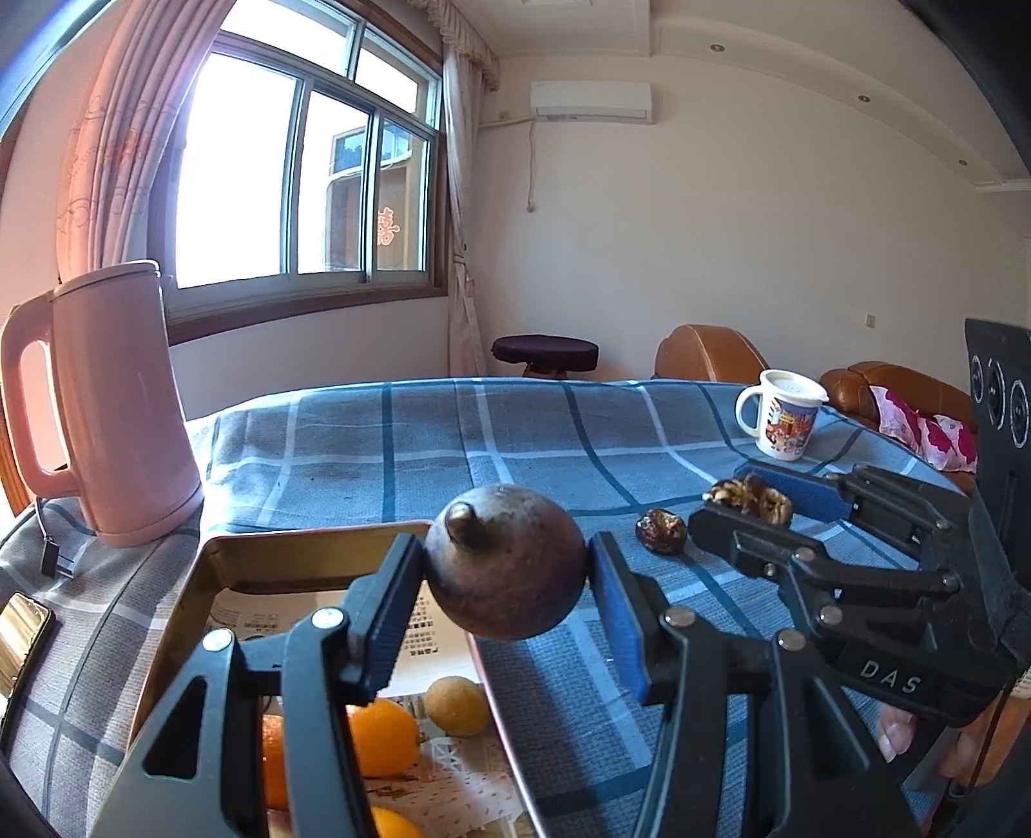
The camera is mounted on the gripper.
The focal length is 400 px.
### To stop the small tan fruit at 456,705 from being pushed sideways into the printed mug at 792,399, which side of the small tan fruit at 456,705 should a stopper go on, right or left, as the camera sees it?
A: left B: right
B

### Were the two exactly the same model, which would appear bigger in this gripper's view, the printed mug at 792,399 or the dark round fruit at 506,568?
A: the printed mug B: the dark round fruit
B

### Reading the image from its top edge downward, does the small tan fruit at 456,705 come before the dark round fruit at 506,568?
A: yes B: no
B

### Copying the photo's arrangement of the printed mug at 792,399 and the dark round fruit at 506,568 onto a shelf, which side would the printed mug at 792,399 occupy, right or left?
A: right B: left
A

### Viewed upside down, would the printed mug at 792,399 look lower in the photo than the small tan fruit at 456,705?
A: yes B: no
A

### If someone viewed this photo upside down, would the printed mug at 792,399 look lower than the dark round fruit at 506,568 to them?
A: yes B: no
A

